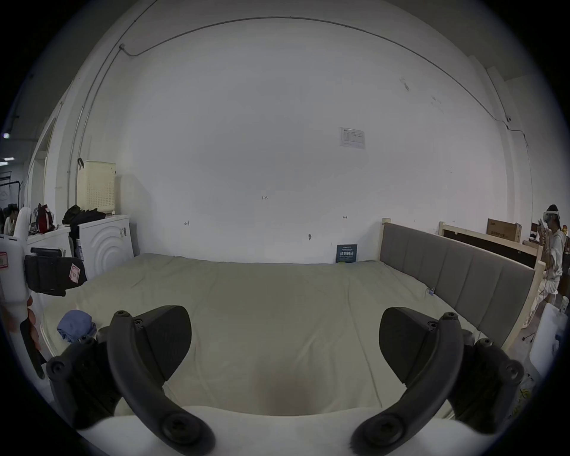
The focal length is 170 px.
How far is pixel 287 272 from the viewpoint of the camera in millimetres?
1023

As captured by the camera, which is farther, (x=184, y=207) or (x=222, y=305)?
(x=184, y=207)

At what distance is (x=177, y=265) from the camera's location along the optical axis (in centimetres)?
97.5

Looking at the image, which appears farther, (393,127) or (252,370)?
(393,127)

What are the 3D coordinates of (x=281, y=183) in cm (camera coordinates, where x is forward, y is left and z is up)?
(119.4, 2.8, 32.6)

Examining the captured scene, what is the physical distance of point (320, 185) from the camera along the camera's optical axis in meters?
1.20

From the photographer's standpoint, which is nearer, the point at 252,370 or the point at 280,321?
the point at 252,370

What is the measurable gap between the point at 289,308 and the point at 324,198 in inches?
33.11

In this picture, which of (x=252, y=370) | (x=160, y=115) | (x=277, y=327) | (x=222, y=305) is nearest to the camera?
(x=252, y=370)

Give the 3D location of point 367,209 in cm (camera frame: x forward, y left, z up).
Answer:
(123.9, -66.1, 15.1)

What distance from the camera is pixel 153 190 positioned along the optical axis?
1.16 metres

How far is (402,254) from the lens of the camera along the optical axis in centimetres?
90.3

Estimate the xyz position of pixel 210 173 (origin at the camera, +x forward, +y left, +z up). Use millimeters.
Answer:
(1166, 572, 419)

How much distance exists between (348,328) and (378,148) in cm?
133.3

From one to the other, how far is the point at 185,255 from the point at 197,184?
59.6cm

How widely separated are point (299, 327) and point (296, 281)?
1.188 ft

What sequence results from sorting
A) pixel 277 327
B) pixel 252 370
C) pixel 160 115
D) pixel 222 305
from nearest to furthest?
pixel 252 370 → pixel 277 327 → pixel 222 305 → pixel 160 115

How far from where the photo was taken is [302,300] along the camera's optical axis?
709 mm

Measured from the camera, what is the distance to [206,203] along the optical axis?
119.6 cm

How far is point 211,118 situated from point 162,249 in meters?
1.20

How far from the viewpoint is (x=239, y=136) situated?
1.13 meters

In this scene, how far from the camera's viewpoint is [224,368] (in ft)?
1.11

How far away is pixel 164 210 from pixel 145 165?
505 millimetres
